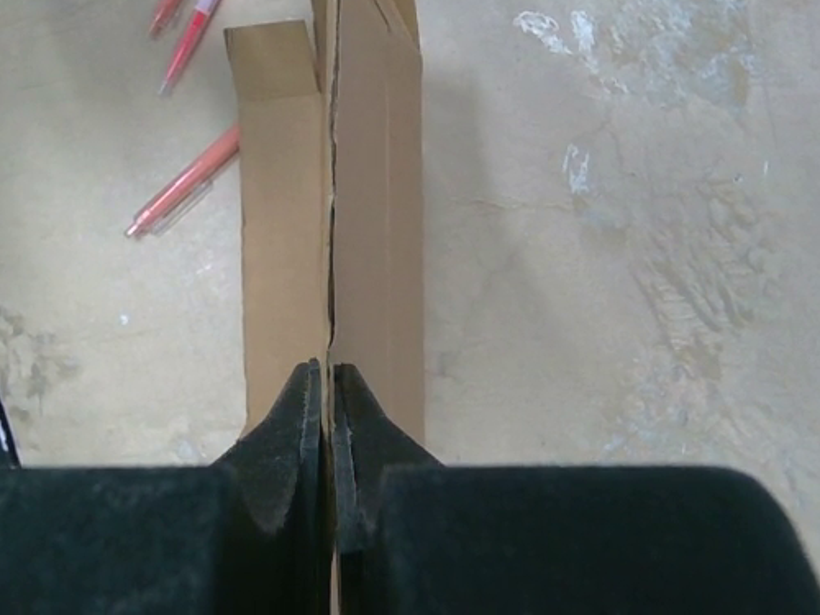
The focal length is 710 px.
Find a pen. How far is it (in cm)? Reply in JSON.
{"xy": [168, 205], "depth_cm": 41.0}
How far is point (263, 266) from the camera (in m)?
0.38
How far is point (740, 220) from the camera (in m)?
0.33
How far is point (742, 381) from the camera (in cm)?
32.2
